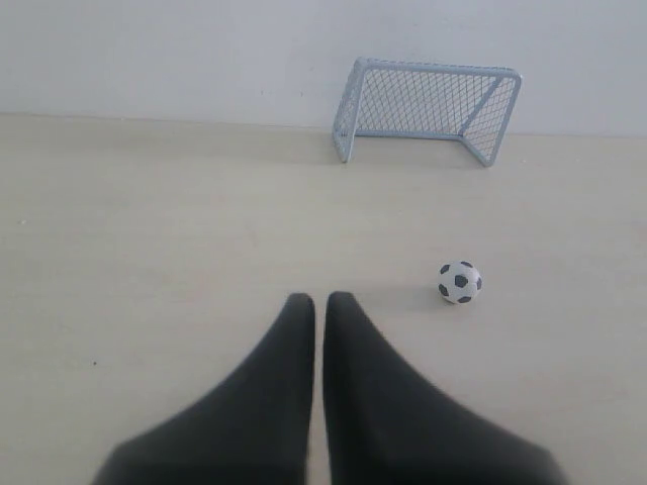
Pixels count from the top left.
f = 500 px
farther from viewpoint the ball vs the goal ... the goal
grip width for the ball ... 3.3 centimeters
